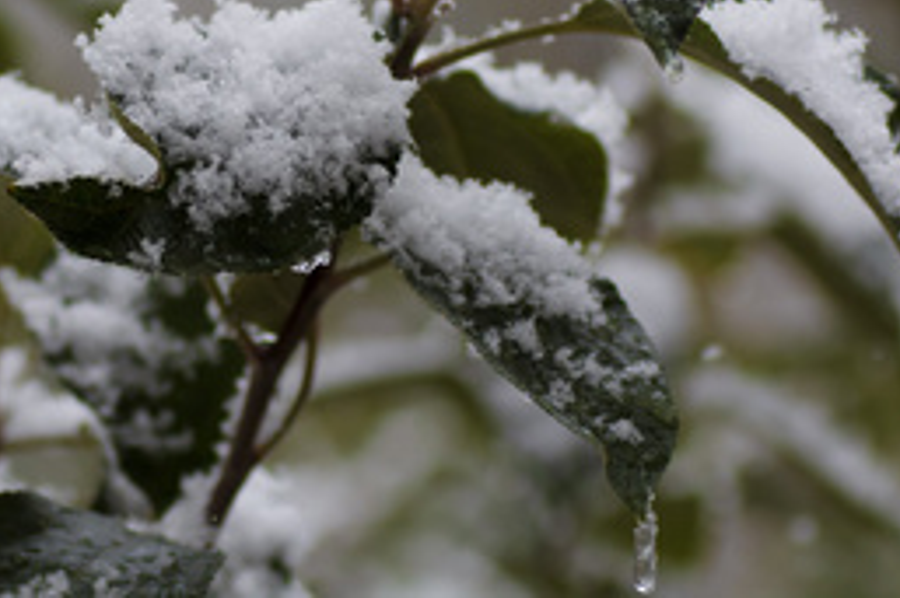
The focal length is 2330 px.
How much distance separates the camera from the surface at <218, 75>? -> Depth: 0.303 meters.
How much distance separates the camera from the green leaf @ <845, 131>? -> Depth: 0.318 meters.
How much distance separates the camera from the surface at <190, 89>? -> Depth: 0.297 meters.
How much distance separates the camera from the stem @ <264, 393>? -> Depth: 0.344 meters.
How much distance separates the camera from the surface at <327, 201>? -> Depth: 0.299 meters.
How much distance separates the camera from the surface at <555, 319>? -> Depth: 0.314 meters.
